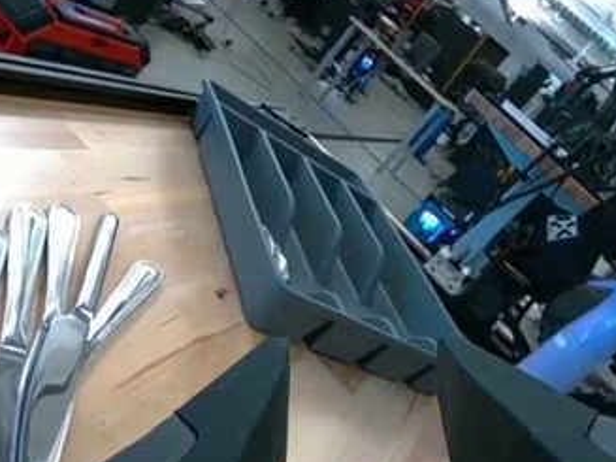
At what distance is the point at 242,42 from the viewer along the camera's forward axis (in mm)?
4244

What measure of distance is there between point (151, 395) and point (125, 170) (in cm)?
20.1

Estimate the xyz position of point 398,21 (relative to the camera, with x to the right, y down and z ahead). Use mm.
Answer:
(631, -1457, 4322)

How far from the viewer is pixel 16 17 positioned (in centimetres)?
162.0

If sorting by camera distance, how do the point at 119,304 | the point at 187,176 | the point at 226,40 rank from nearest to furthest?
1. the point at 119,304
2. the point at 187,176
3. the point at 226,40

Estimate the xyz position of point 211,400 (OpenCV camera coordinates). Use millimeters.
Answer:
(-12, 22, 78)

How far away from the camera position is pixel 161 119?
560mm

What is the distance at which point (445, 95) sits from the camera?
170.54 inches

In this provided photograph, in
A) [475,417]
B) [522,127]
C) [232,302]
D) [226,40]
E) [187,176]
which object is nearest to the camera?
[475,417]

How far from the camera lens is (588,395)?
661 mm

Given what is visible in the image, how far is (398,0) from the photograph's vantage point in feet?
14.14

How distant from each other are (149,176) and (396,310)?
0.27 metres

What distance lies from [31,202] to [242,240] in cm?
15.2

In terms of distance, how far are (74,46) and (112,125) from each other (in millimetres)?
1463

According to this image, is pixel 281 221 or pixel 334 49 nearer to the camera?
pixel 281 221

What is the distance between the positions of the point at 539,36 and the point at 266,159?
14.027 ft

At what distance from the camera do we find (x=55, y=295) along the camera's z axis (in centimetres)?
29.5

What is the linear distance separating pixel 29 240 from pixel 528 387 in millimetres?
289

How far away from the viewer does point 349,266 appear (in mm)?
598

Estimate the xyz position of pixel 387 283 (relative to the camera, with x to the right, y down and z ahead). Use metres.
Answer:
(0.081, 0.054, 0.628)

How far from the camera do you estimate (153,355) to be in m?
0.31

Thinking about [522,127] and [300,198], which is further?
[522,127]

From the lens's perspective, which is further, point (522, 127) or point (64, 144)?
point (522, 127)
